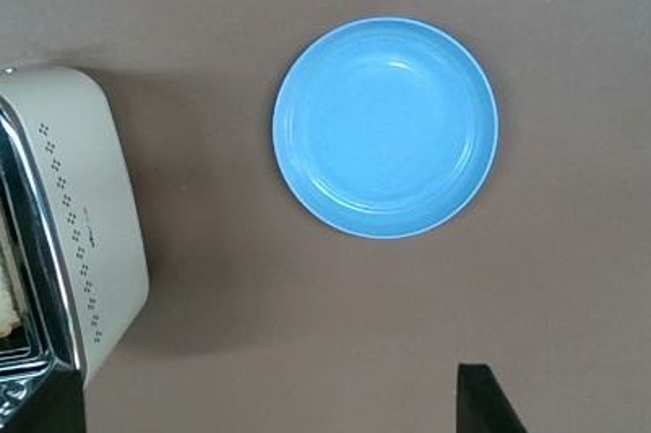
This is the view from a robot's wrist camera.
(1) If the hand sits mid-frame, which side of it, right or left, has less room to spare because of the toaster?
Solution: Left.
(2) Would a rule saying the gripper must be to the right of the toaster, in the camera's view, be satisfied?
Solution: Yes.
